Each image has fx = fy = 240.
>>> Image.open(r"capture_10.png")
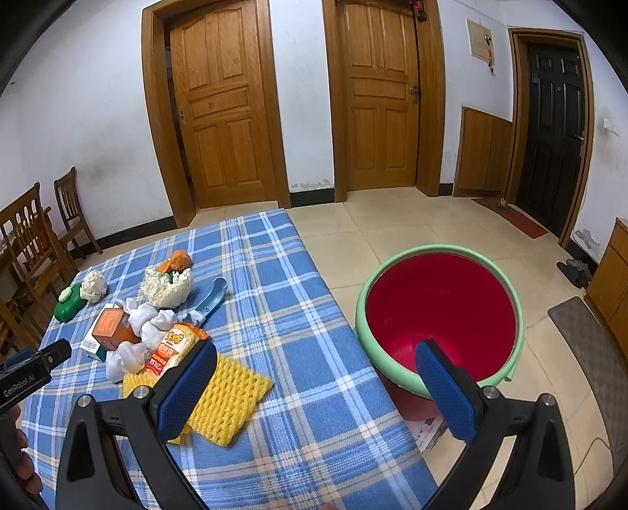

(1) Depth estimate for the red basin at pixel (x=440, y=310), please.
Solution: 42.4 cm.
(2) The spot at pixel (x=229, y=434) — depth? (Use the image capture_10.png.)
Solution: 14.8 cm.
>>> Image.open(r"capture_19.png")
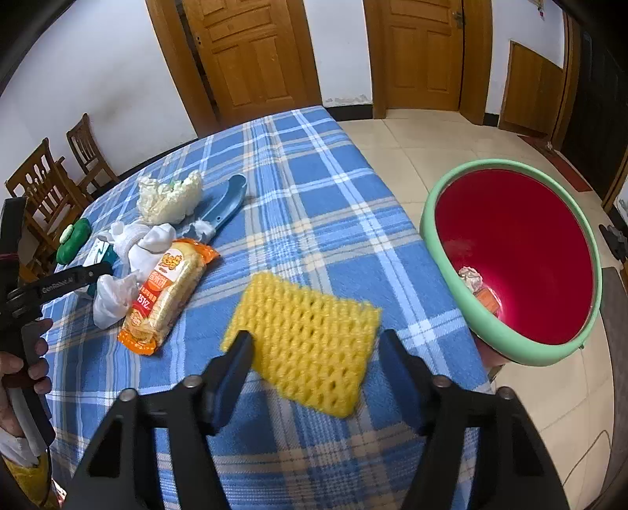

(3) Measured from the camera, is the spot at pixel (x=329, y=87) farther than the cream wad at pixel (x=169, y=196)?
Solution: Yep.
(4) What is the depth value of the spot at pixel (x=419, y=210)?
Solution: 92.6 cm.
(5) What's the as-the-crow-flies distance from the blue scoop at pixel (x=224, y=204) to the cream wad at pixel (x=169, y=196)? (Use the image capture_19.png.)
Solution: 5.5 cm.
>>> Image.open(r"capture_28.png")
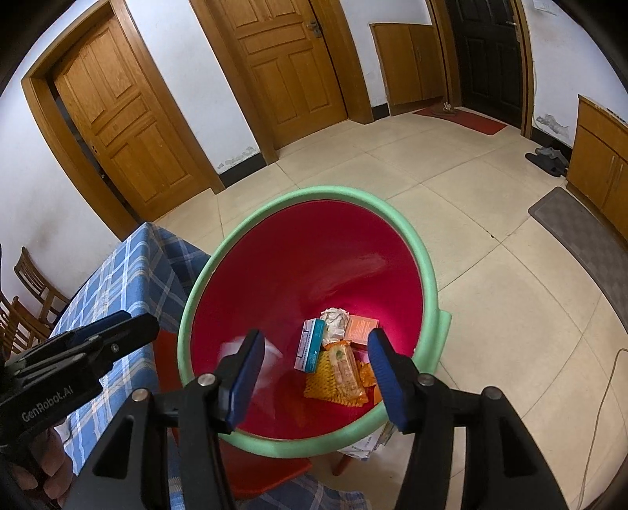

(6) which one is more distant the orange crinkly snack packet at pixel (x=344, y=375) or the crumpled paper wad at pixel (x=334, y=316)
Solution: The crumpled paper wad.
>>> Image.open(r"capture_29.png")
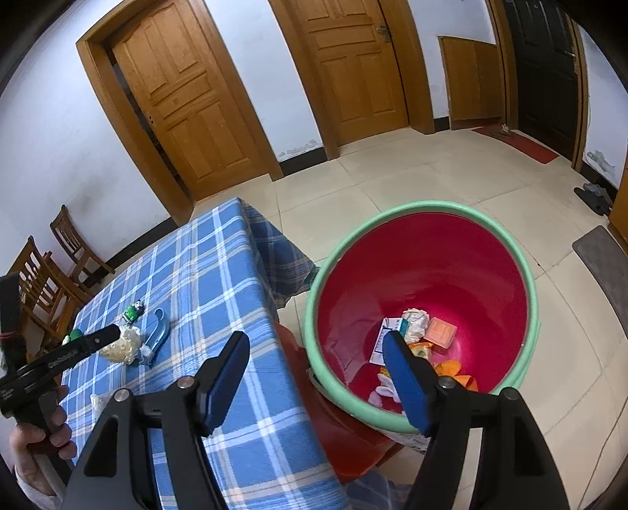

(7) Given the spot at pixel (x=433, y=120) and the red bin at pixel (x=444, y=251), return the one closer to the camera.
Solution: The red bin at pixel (x=444, y=251).
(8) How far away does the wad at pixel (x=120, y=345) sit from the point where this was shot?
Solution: 21.9 cm.
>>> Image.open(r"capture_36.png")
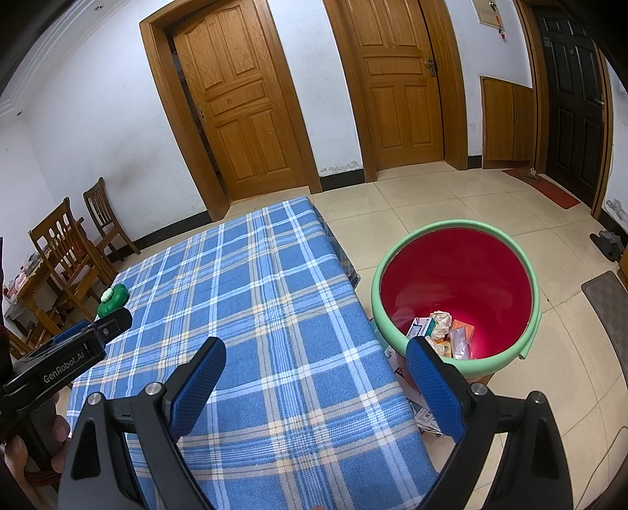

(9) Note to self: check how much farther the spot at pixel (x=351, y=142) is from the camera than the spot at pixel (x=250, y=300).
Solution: 129.7 cm.
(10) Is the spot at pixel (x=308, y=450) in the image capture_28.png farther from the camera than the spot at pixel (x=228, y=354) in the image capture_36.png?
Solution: Nope.
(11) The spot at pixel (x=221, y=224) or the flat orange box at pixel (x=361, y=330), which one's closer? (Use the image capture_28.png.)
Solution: The flat orange box at pixel (x=361, y=330).
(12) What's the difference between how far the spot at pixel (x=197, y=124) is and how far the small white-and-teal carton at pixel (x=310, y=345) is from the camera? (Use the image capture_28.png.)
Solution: 87.6 cm.
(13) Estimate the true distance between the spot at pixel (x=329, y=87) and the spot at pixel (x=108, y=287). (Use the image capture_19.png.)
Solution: 174.4 cm.
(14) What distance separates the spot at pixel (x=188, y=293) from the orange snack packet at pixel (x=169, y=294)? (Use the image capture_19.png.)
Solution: 1.7 cm.
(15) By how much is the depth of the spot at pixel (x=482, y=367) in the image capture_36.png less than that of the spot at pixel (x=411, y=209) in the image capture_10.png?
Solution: 154.6 cm.
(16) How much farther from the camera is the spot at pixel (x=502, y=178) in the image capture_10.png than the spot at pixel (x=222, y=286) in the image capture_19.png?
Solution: 167.9 cm.
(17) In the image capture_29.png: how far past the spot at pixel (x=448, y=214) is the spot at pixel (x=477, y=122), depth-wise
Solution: 128.9 cm.
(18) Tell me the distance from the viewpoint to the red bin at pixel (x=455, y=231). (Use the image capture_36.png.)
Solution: 34.4 cm.
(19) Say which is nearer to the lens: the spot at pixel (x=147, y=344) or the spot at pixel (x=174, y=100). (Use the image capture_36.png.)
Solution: The spot at pixel (x=147, y=344).
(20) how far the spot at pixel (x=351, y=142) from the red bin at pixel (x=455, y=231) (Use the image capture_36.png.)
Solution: 156.0 cm.
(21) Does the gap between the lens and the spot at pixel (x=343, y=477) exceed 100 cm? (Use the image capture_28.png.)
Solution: Nope.
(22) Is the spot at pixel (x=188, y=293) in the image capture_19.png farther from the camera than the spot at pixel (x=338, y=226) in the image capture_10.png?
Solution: Nope.
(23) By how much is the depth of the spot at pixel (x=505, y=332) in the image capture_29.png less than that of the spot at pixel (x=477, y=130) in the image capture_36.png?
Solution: 124.2 cm.
